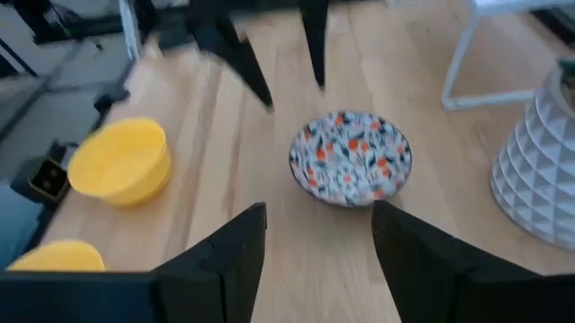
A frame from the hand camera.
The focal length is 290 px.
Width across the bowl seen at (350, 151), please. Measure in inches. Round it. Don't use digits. five inches
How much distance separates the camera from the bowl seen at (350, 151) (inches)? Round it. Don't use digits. thirteen inches
